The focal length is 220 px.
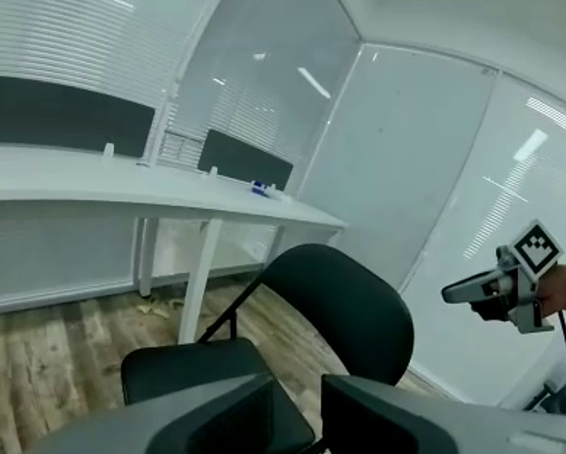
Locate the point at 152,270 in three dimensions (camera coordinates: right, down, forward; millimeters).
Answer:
(-824, 250, 1255)

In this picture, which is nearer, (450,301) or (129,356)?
(450,301)

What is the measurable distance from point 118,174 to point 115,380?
76.7 cm

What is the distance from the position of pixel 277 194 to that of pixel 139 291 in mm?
996

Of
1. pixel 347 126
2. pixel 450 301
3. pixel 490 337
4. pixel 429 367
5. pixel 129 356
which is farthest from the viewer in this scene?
pixel 347 126

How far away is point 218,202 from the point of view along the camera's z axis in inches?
27.21

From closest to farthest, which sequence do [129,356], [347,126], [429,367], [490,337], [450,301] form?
1. [450,301]
2. [129,356]
3. [490,337]
4. [429,367]
5. [347,126]

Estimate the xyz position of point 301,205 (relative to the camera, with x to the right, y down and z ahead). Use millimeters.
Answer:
(127, -156, 1556)

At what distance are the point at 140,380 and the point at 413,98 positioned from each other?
212.3 cm

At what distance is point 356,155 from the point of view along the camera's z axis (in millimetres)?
1676

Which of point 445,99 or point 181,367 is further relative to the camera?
point 445,99

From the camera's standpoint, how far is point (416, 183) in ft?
4.612

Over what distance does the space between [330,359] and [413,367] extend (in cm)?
73.5

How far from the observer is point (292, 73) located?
1384mm

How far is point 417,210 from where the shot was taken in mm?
1389

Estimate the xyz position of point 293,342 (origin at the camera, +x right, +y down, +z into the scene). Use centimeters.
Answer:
(6.5, 71.3, 123.6)

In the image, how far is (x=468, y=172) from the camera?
120.3cm

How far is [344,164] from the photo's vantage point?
172.6 centimetres

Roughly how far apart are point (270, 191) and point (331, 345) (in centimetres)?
93.6

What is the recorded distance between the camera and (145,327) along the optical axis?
926 millimetres

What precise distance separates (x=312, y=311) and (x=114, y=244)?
1094mm

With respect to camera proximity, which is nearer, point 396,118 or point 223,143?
point 223,143

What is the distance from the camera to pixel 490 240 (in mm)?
1093
